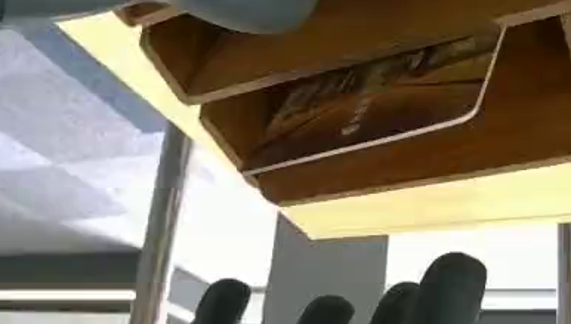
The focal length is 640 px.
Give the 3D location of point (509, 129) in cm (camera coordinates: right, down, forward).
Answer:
(5.4, -0.8, 15.1)

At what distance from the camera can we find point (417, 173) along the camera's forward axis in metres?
0.161

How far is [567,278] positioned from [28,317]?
2956 mm

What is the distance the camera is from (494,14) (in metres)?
0.128

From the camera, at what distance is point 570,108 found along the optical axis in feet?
0.472

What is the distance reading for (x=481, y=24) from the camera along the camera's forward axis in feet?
0.426

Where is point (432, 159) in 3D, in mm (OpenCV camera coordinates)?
(37, -1, 160)

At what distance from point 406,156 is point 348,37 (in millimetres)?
36

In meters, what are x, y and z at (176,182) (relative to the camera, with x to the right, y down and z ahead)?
(-0.246, 0.051, 1.497)

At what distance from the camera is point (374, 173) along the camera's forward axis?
16.9 centimetres

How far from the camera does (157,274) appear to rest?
4.584ft

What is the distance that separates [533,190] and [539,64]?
34.9cm

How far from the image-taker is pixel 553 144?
14.2 centimetres

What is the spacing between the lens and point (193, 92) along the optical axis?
0.176 metres

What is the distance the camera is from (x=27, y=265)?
335.9cm
